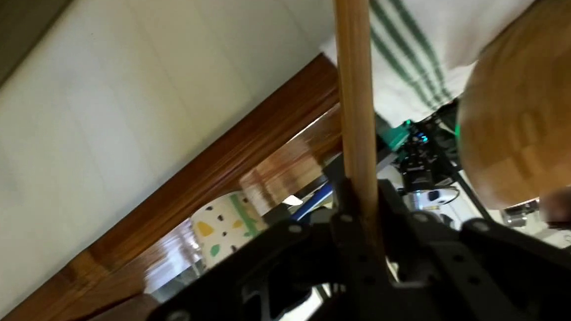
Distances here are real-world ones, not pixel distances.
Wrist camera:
Distance (the spot at (x=73, y=135), the spot at (x=425, y=4)):
51 cm
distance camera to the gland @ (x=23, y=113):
Not found
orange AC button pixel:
No orange AC button visible
dotted cup pixel:
(x=222, y=225)
the striped towel @ (x=415, y=52) observed depth:
26 cm
